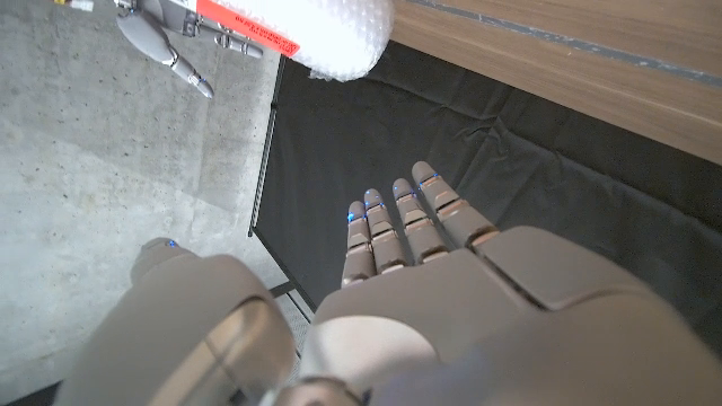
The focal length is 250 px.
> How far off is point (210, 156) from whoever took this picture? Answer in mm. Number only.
1055
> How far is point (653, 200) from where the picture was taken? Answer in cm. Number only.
41.0
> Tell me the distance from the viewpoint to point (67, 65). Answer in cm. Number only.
67.7
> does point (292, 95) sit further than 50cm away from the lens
yes
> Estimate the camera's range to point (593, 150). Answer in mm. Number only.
447
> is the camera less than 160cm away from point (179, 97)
yes
